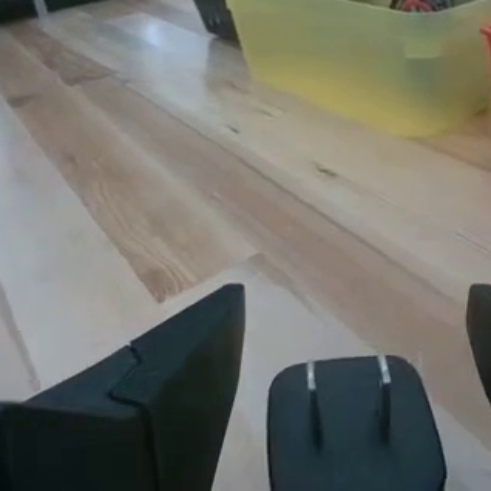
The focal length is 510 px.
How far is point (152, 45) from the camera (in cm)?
45.1
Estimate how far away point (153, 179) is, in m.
0.257
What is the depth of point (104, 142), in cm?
29.7
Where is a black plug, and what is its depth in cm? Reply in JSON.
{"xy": [354, 428], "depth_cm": 9.2}
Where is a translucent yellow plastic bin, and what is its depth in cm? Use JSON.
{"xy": [434, 20], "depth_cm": 22.5}
